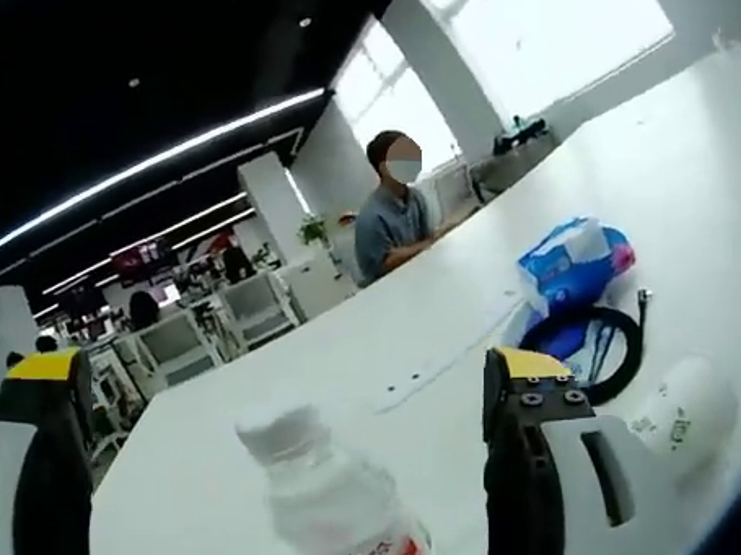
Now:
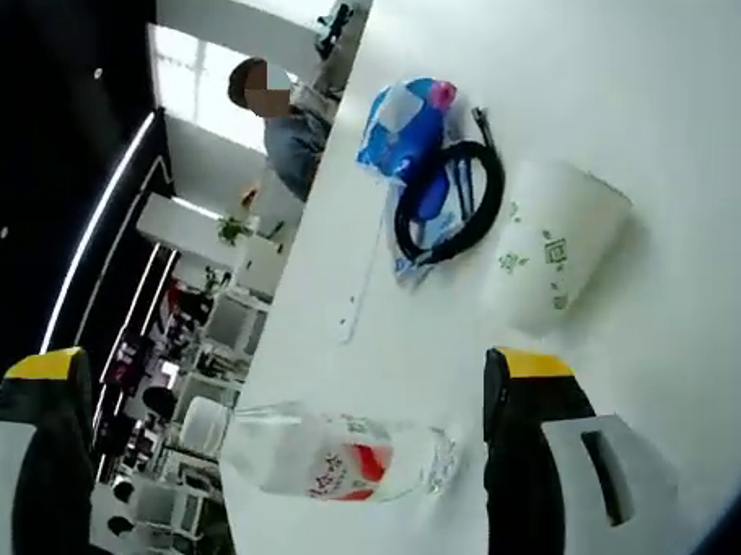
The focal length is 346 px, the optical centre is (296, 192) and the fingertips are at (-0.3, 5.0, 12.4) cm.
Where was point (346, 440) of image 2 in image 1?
[409, 533]
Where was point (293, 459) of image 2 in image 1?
[340, 533]
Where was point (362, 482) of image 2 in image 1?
out of view
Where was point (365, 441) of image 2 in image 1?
[417, 540]
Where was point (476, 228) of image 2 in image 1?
[599, 394]
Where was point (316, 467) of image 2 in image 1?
[359, 547]
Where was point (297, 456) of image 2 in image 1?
[348, 531]
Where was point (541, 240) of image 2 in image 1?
[674, 415]
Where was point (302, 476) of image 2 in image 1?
[337, 548]
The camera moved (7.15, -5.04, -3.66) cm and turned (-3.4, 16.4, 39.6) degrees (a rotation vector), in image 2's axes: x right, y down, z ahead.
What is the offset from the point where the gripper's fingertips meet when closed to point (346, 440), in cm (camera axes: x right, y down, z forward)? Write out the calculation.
Same point in image 1: (409, 533)
Lens distortion: too large to triangulate
Depth ≈ 14.9 cm
Right of the camera ≈ 2.6 cm
Down from the camera ≈ 13.3 cm
From the fingertips = (right, down, depth) - fingertips = (2.6, 13.3, 14.9) - (-0.3, 5.0, 12.4) = (2.9, 8.3, 2.5) cm
Would closing now pinch that exact spot? no
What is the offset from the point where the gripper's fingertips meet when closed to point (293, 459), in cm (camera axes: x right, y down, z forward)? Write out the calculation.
Same point in image 1: (340, 533)
Lens distortion: too large to triangulate
Depth ≈ 13.9 cm
Right of the camera ≈ -0.1 cm
Down from the camera ≈ 13.8 cm
From the fingertips = (right, down, depth) - fingertips = (-0.1, 13.8, 13.9) - (-0.3, 5.0, 12.4) = (0.2, 8.8, 1.5) cm
Would closing now pinch that exact spot? no
